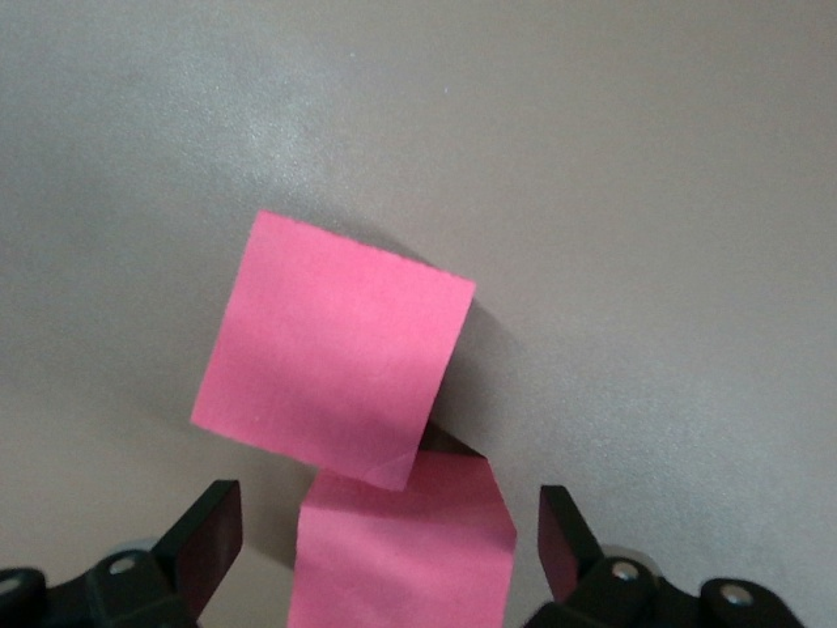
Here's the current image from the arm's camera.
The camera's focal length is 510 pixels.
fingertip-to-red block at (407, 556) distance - 1.2 inches
